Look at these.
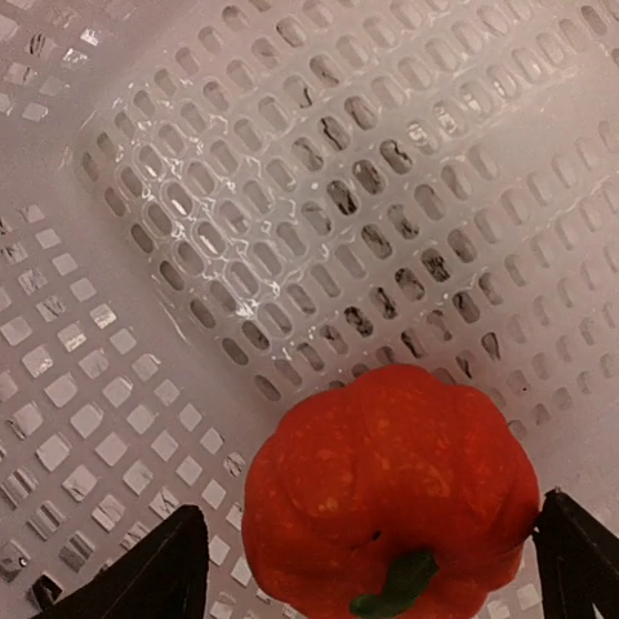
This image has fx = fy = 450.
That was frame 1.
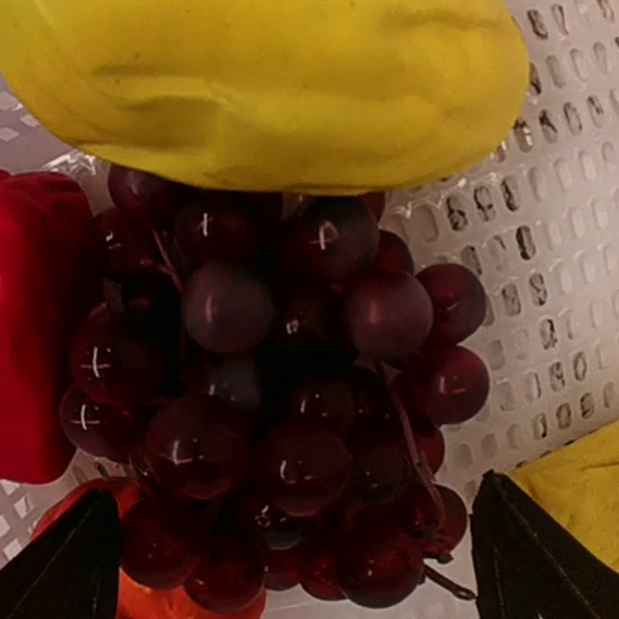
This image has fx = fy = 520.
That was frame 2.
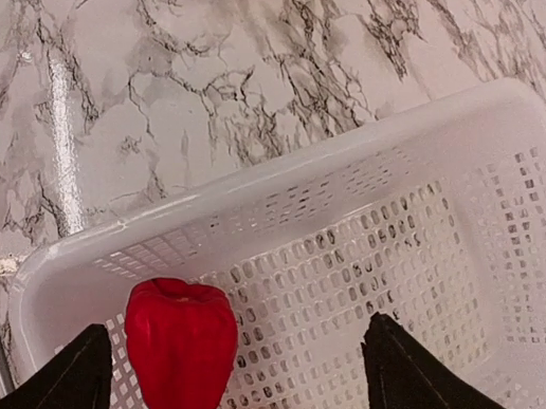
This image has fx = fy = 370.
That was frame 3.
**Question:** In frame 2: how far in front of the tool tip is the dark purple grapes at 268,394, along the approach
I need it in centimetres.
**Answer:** 2.3

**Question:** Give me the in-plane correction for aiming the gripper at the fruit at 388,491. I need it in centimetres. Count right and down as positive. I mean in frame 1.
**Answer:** [0.3, -2.0]

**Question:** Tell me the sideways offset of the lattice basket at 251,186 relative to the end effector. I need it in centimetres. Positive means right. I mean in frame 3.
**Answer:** 0.8

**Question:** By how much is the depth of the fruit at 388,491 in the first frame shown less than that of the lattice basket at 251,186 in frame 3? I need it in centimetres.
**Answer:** 8.3

